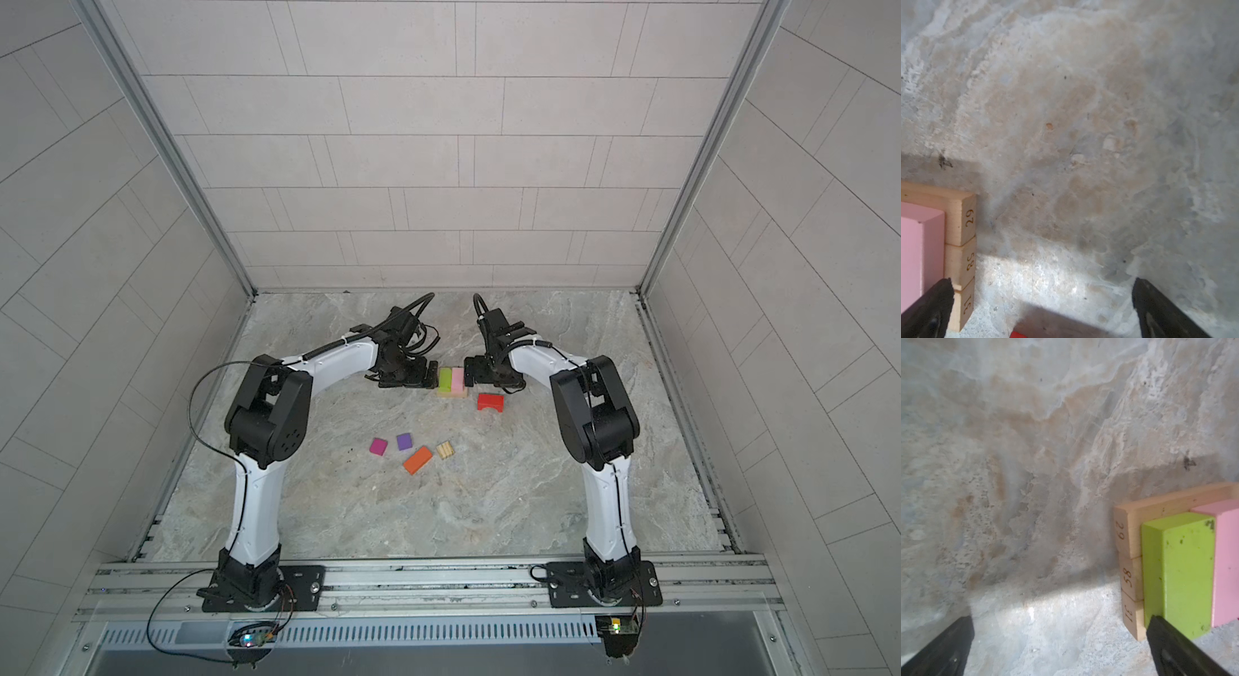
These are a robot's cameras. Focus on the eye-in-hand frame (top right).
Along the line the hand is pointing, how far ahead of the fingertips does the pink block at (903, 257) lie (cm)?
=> 0.6 cm
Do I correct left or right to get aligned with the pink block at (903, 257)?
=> left
